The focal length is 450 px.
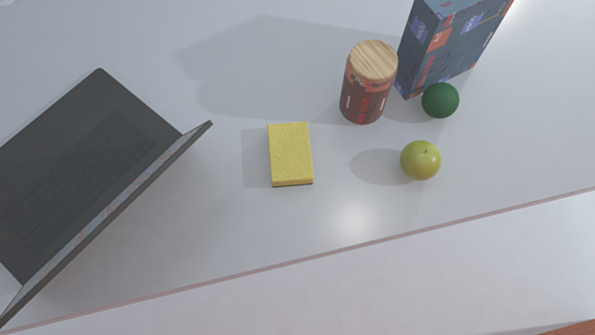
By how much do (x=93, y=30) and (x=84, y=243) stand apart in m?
0.55

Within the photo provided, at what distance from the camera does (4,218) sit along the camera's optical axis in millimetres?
745

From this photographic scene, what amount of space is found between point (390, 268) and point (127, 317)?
2.602 ft

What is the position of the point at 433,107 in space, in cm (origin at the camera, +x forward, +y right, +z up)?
(79.2, 24.1, 10.7)

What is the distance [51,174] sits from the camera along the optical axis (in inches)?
30.56

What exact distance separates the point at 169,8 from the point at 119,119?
280mm

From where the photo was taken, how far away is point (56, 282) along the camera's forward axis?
0.72 meters

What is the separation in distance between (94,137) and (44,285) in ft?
1.14

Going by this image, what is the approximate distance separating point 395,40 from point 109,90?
0.57 meters

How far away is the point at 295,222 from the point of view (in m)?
0.76

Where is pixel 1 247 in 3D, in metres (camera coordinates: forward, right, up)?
(0.726, -0.482, -0.130)

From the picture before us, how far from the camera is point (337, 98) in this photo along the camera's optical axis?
0.85m

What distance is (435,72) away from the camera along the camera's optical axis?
0.80 meters

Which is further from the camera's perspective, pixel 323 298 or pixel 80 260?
pixel 323 298

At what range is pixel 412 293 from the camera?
4.372 ft

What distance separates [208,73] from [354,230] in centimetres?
41.6

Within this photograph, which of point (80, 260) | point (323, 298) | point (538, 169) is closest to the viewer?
point (80, 260)

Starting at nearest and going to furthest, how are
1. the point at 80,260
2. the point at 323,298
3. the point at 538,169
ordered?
1. the point at 80,260
2. the point at 538,169
3. the point at 323,298

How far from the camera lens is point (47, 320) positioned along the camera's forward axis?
695 millimetres

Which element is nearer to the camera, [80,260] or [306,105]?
[80,260]

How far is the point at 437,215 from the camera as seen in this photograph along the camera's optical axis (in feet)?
2.51

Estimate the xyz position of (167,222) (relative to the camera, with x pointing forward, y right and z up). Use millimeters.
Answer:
(757, -220, -93)
